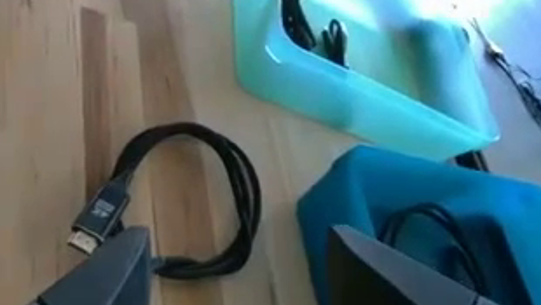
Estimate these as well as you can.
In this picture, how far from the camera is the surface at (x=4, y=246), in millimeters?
279 mm

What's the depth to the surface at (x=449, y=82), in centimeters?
61.1 cm

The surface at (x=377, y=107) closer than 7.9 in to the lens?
no

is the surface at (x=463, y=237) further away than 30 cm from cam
yes

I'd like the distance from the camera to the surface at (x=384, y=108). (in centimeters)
48.1 cm

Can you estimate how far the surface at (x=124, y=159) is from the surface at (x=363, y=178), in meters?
0.181 m

